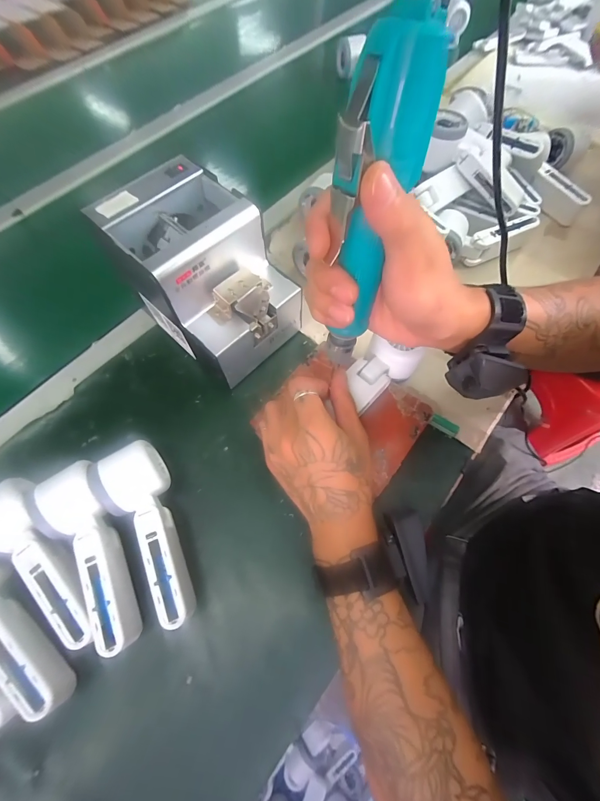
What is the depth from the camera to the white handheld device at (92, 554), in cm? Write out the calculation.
Edges: (59, 471), (122, 650)
True size across the view ≈ 16.9 cm
Size in the image = √((122 - 59)² + (650 - 471)²) = 190 px
Focal length ≈ 330 px
Depth = focal length × true size / size in the image = 330 × 16.9 / 190 = 29.4 cm
